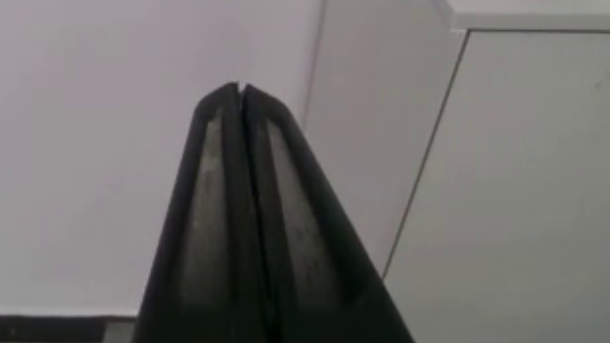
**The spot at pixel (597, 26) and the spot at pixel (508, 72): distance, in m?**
Approximately 0.051 meters

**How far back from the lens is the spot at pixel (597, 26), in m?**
Approximately 0.387 meters

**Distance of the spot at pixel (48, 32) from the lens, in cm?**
Approximately 67.1 centimeters

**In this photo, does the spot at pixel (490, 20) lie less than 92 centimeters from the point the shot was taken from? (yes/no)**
Yes

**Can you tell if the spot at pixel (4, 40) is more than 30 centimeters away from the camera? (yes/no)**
Yes

